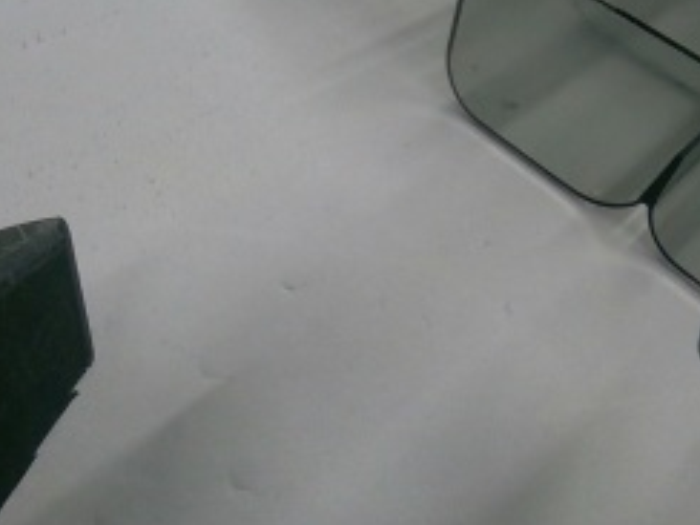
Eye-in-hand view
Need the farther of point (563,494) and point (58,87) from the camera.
Point (58,87) is the more distant one.

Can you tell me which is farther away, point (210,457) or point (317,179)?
I'd go with point (317,179).

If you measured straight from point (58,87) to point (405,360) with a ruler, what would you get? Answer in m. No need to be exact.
I'd say 0.11 m.

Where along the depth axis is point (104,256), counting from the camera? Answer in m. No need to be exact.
0.13 m, roughly.

